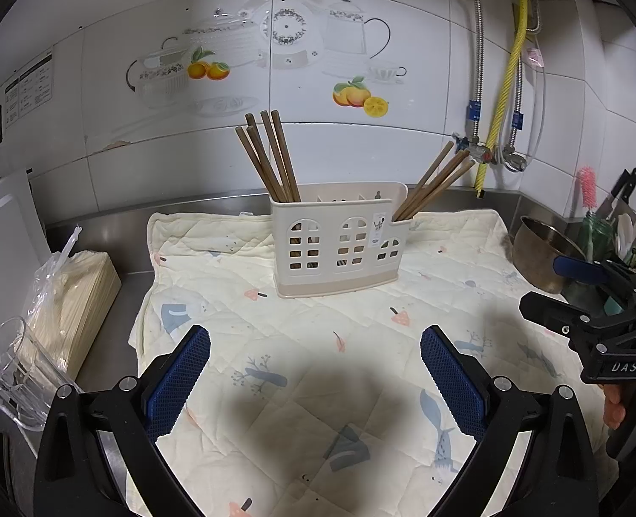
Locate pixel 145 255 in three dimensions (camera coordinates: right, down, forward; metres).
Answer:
(-0.304, -0.003, 0.391)

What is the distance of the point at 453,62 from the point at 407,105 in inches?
5.98

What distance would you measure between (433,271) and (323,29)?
444 millimetres

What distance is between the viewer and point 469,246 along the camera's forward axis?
49.8 cm

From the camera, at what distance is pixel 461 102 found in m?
0.40

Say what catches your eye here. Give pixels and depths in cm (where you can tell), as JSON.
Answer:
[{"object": "steel bowl", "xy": [542, 255]}, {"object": "brush rack", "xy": [597, 235]}, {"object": "clear glass jug", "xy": [18, 375]}, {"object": "cream plastic utensil holder", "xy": [337, 241], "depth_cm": 32.9}, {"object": "quilted cloth", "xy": [313, 382], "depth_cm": 25.5}]

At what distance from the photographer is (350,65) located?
333 mm

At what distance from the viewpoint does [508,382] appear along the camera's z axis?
6.3 centimetres

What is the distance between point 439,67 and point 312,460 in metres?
0.60

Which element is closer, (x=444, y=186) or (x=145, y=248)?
(x=444, y=186)

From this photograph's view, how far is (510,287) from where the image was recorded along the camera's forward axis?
38.6 centimetres

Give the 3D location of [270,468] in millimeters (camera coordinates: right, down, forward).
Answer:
(-40, 183, 172)

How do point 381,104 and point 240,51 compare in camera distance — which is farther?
point 381,104

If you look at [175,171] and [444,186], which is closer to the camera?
[444,186]

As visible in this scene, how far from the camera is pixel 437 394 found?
235mm

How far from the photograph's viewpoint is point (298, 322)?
12.84 inches

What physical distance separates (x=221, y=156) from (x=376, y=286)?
315 millimetres

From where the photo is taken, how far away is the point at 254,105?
340mm
